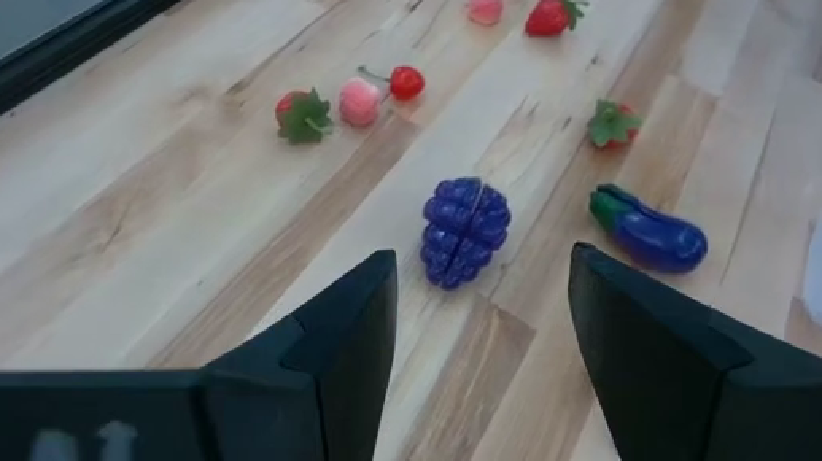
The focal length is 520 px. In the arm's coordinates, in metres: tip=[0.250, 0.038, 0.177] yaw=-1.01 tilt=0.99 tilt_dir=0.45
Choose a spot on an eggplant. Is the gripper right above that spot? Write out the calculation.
Eggplant: pixel (659, 239)
Going straight down, the gripper lands at: (392, 432)
Gap right in the picture ≈ 0.150 m
Gap up in the picture ≈ 0.104 m
Picture right, in the arm's axes = (cos(yaw), sin(yaw)) = (cos(-1.01), sin(-1.01)) = (0.532, -0.847)
Picture up, in the arm's axes = (-sin(yaw), cos(yaw)) = (0.847, 0.532)
Move = gap right × picture right + gap up × picture up = 0.150 × (0.532, -0.847) + 0.104 × (0.847, 0.532) = (0.168, -0.072) m
Goal = tip + move = (0.250, 0.038) + (0.168, -0.072) = (0.418, -0.034) m
Distance to move = √(0.168² + (-0.072)²) = 0.183 m
Lined up (within 0.02 m)? 0.183 ≥ 0.02, so no
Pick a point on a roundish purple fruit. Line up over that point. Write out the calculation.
Roundish purple fruit: pixel (468, 215)
Going straight down, the gripper lands at: (392, 432)
Gap right in the picture ≈ 0.031 m
Gap up in the picture ≈ 0.102 m
Picture right, in the arm's axes = (cos(yaw), sin(yaw)) = (cos(-1.01), sin(-1.01)) = (0.532, -0.847)
Picture up, in the arm's axes = (-sin(yaw), cos(yaw)) = (0.847, 0.532)
Move = gap right × picture right + gap up × picture up = 0.031 × (0.532, -0.847) + 0.102 × (0.847, 0.532) = (0.103, 0.028) m
Goal = tip + move = (0.250, 0.038) + (0.103, 0.028) = (0.353, 0.066) m
Distance to move = √(0.103² + 0.028²) = 0.107 m
Lined up before moving (within 0.02 m)? 0.107 ≥ 0.02, so no
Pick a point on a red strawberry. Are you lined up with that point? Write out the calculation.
Red strawberry: pixel (557, 13)
Going straight down, the gripper lands at: (392, 432)
Gap right in the picture ≈ 0.113 m
Gap up in the picture ≈ 0.307 m
Picture right, in the arm's axes = (cos(yaw), sin(yaw)) = (cos(-1.01), sin(-1.01)) = (0.532, -0.847)
Picture up, in the arm's axes = (-sin(yaw), cos(yaw)) = (0.847, 0.532)
Move = gap right × picture right + gap up × picture up = 0.113 × (0.532, -0.847) + 0.307 × (0.847, 0.532) = (0.320, 0.068) m
Goal = tip + move = (0.250, 0.038) + (0.320, 0.068) = (0.570, 0.106) m
Distance to move = √(0.320² + 0.068²) = 0.327 m
Lined up (within 0.02 m)? 0.327 ≥ 0.02, so no
